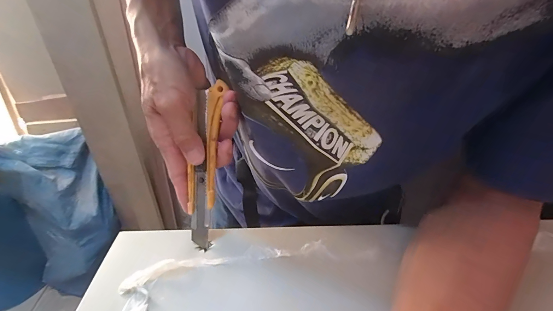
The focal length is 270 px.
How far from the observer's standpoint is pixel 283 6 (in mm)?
173

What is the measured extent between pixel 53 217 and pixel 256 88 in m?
1.221

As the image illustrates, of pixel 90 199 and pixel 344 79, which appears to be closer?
pixel 344 79

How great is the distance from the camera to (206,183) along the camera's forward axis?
27.1 centimetres

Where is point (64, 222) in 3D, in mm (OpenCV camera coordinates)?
(-824, 261, 1047)

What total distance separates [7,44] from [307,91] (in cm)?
144.8

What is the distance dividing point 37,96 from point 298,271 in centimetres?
144.4

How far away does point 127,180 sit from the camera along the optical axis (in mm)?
1080

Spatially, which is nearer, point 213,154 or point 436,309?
point 436,309

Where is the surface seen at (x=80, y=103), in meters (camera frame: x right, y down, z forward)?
(-0.693, -0.186, 0.952)

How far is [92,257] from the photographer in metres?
1.092

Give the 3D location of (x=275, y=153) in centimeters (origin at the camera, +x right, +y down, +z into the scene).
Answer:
(-0.1, -0.2, 25.4)

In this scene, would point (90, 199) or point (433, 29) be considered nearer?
point (433, 29)

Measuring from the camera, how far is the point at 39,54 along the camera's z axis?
116.2 centimetres

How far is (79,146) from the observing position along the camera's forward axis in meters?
1.067

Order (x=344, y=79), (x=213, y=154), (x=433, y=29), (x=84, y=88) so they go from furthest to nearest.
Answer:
(x=84, y=88) → (x=213, y=154) → (x=344, y=79) → (x=433, y=29)

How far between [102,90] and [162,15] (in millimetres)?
853

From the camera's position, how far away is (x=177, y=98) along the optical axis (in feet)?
0.756

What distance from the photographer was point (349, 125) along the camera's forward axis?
0.211m

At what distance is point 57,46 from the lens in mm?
849

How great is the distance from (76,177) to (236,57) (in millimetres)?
1196

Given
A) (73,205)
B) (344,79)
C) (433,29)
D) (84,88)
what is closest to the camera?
(433,29)

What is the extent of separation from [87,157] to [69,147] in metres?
0.070
